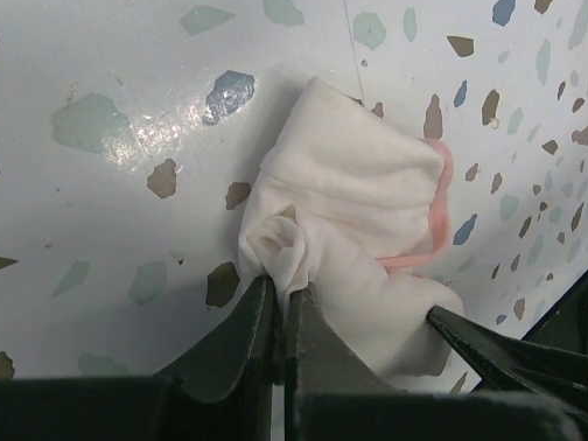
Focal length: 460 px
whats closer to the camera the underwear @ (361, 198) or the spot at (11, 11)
The spot at (11, 11)
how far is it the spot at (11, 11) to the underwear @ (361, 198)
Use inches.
4.1 inches
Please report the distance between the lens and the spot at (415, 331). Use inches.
6.6 inches
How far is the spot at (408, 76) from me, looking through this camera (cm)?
17.0 centimetres
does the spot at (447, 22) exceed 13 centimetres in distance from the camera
Yes
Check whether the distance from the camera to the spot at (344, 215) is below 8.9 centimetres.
No
